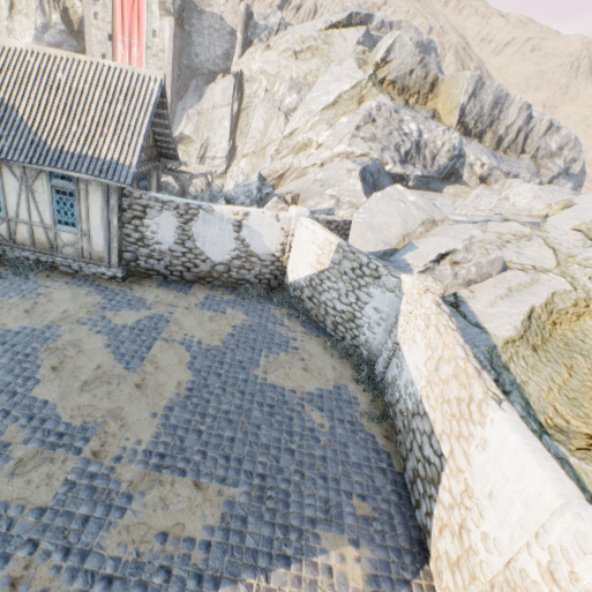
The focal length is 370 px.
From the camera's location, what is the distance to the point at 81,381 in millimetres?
8042

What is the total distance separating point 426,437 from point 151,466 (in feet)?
17.6

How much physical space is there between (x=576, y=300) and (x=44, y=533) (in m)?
12.9

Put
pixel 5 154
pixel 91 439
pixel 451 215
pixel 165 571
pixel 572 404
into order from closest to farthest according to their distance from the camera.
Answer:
pixel 165 571 < pixel 91 439 < pixel 572 404 < pixel 5 154 < pixel 451 215

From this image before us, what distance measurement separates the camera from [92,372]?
27.5 feet

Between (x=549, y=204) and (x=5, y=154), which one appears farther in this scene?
(x=549, y=204)

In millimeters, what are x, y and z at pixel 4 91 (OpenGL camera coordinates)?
(-8975, 6233, -11057)

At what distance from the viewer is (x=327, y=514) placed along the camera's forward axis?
6.63m

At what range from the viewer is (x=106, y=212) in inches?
456

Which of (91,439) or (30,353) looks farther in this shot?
(30,353)

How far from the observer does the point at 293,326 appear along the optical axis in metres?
12.5

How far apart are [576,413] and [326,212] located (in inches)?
467

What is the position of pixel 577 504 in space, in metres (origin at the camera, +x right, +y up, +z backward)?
(2.93, -2.20, -3.97)

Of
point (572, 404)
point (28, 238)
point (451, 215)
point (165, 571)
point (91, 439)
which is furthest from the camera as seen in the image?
point (451, 215)

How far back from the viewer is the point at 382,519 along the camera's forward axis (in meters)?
6.81

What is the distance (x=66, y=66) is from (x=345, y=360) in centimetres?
1266

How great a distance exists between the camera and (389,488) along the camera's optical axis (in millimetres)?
7476

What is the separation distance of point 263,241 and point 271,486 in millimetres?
8786

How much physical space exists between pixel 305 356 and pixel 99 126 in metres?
9.42

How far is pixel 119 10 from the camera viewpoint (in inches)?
1443

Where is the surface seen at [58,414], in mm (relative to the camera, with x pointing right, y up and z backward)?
(-4878, -2442, -7094)

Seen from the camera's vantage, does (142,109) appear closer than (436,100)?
Yes

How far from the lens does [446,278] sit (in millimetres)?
11014
